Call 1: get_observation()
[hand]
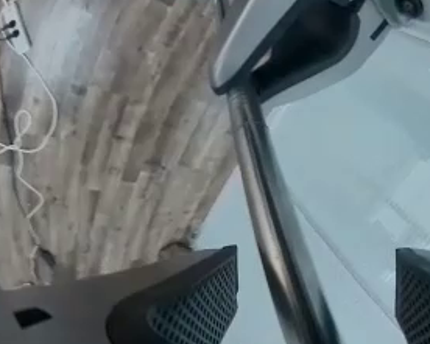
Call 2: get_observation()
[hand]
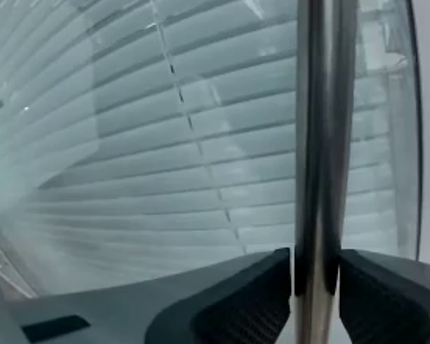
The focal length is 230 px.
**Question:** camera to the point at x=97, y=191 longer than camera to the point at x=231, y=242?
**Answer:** Yes

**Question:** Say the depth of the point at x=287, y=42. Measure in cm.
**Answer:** 12.8cm

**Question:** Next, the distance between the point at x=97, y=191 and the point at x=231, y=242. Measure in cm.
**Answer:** 16.0cm

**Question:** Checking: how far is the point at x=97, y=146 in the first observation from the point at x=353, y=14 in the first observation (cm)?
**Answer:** 138.6cm

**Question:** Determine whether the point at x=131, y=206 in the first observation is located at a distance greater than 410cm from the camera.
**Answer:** No

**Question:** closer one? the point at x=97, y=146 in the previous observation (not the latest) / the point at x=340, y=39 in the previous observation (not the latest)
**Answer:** The point at x=340, y=39 in the previous observation (not the latest)

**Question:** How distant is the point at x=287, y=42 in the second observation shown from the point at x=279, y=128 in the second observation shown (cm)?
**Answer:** 5.9cm

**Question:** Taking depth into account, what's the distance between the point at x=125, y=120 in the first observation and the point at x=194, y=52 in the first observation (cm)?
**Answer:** 48.7cm

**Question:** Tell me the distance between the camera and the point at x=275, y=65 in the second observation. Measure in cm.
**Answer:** 13.9cm

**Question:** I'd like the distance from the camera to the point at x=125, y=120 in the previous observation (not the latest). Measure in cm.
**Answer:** 124.1cm

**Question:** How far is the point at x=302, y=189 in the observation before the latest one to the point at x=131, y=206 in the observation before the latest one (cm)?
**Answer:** 112.4cm

